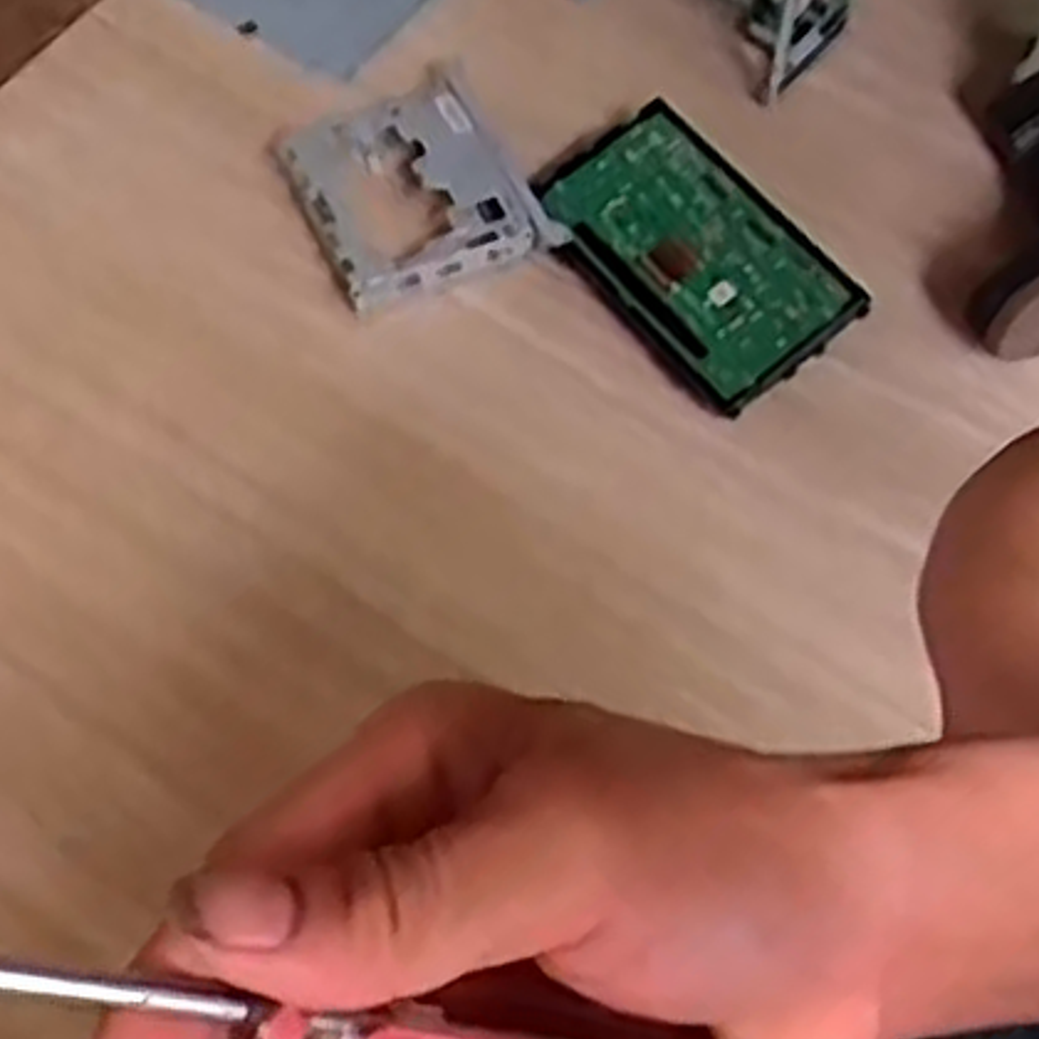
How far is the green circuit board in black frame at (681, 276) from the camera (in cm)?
97.6
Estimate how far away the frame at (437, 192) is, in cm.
100.0
